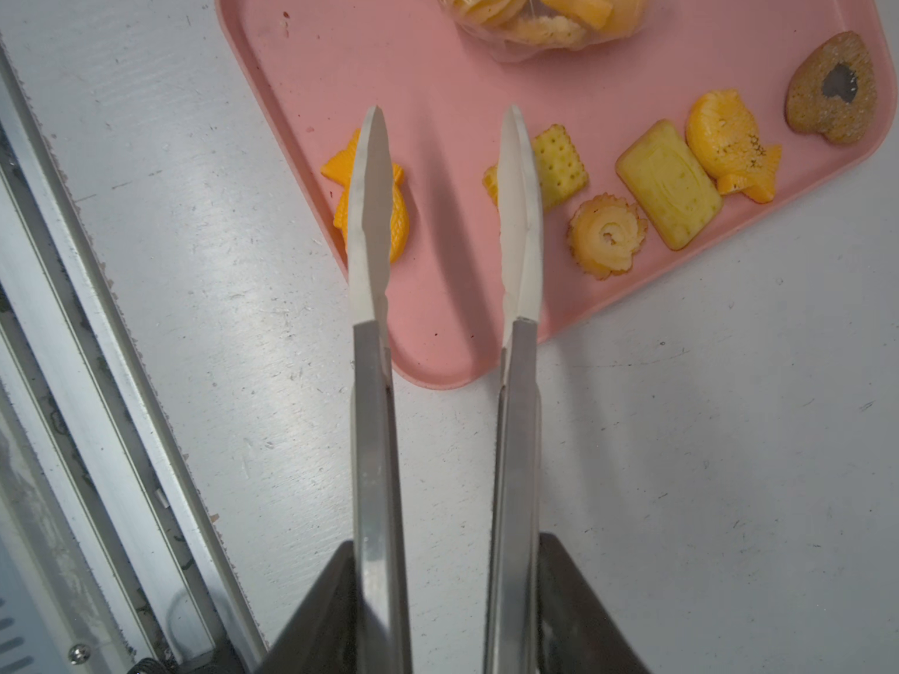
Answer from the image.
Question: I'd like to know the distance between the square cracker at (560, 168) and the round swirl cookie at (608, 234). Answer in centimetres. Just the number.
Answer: 4.1

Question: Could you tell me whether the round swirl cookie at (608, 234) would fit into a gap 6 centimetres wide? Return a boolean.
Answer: True

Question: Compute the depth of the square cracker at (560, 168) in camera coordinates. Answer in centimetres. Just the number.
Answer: 20.6

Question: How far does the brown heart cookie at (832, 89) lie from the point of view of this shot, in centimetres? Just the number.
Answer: 21.5

